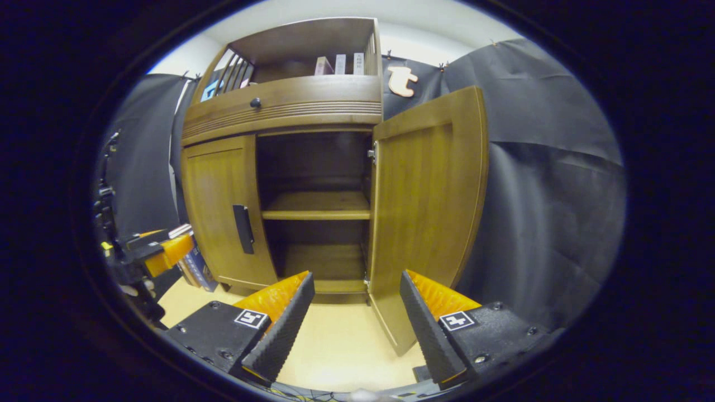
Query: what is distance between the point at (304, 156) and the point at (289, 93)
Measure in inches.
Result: Just about 13.1in.
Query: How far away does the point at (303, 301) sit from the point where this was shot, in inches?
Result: I'd estimate 4.4in.
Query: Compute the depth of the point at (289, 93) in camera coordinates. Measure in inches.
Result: 12.2in, roughly.
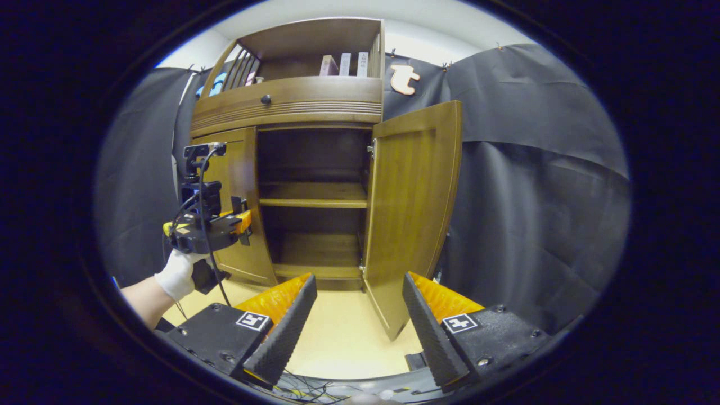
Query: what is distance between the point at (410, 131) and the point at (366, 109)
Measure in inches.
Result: Just about 8.0in.
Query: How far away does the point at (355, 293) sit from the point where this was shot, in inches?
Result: I'd estimate 23.7in.
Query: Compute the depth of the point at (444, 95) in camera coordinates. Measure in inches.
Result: 34.2in, roughly.
